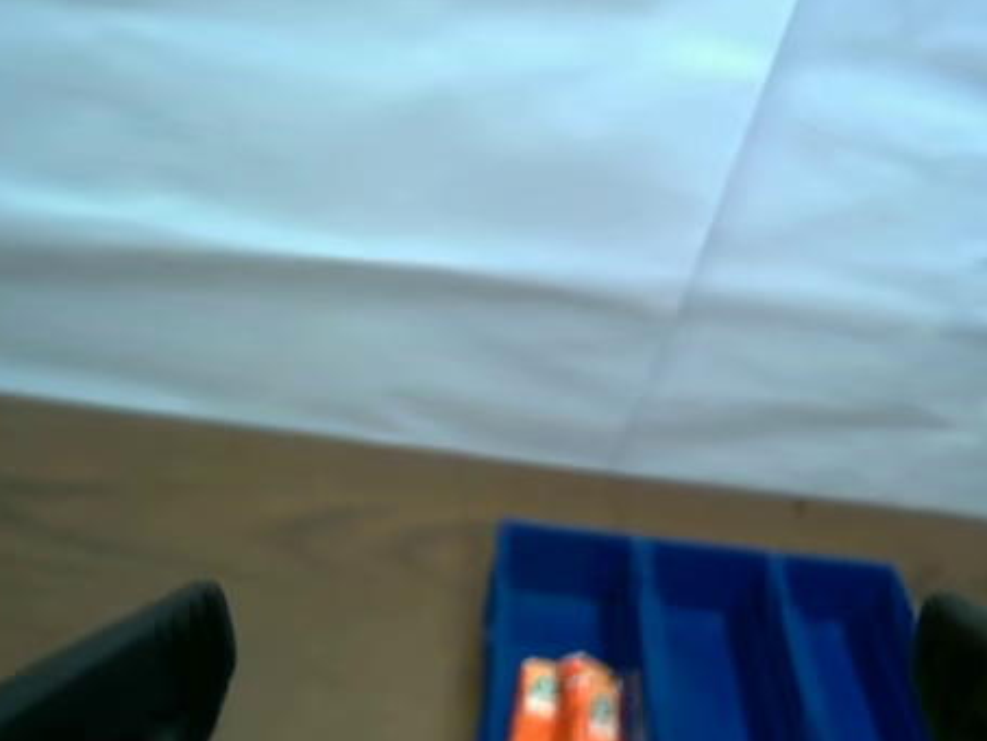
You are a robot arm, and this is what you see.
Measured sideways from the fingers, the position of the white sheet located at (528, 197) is 0.043 m left.
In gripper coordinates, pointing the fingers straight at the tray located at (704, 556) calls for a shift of 0.083 m right and 0.267 m down.
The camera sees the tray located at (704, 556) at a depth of 0.501 m.
